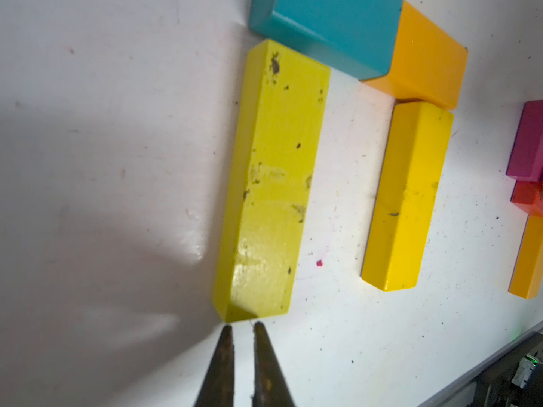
the lime block at pixel (272, 178) distance from lens ... 8.5 centimetres
estimated width of the lime block at pixel (272, 178) ... 3.0 centimetres
the lime block at pixel (272, 178) measured length ... 8.7 centimetres
